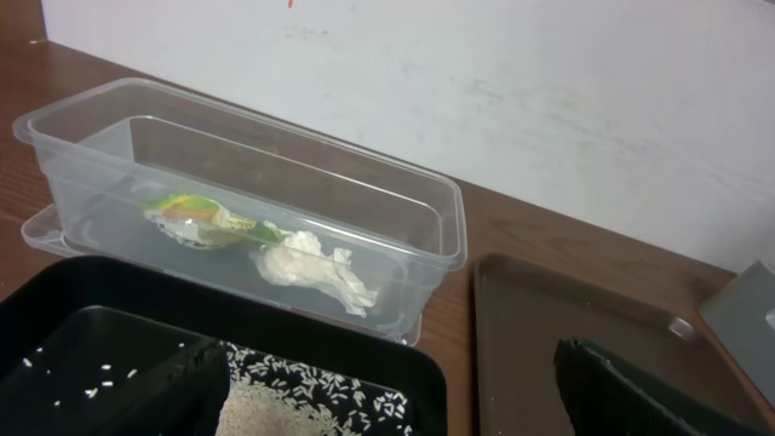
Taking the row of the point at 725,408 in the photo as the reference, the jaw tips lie above it.
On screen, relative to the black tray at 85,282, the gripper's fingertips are lower.
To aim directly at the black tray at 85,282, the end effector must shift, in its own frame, down.
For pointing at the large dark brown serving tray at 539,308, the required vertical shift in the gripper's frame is down.
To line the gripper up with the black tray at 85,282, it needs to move 20.4 centimeters to the left.
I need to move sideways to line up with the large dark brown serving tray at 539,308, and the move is 16.0 centimeters to the right.
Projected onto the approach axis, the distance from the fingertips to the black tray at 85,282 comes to 14.4 centimeters.
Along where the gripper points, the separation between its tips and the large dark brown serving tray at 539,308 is 26.7 centimeters.
